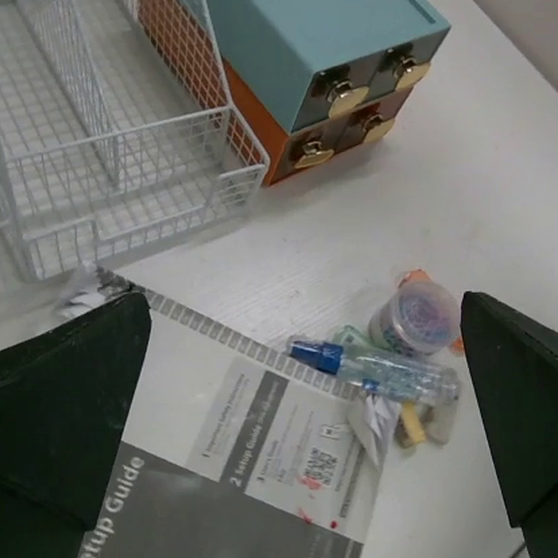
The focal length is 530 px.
Q: With 12 o'clock as straight ahead, which is closer to the direction of the small round container near (418,322) for a viewer in front of the camera looking back at it: 3 o'clock or 9 o'clock?
(A) 3 o'clock
(B) 9 o'clock
A: (B)
Q: Suppose the image is mirrored top-to-bottom; is the gold handle near (343,97) then positioned lower in it than the blue cap near (322,356)?
(A) no
(B) yes
A: (B)
